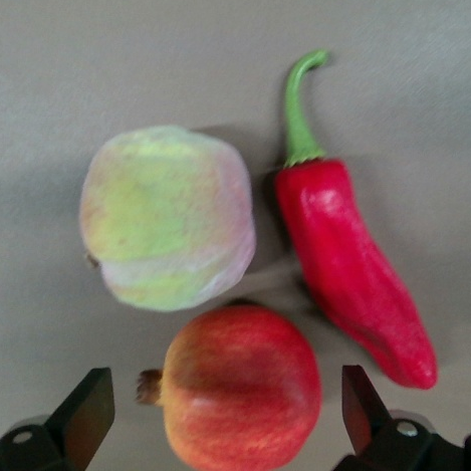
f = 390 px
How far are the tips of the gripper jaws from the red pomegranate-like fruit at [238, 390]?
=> Roughly 0.008 meters.
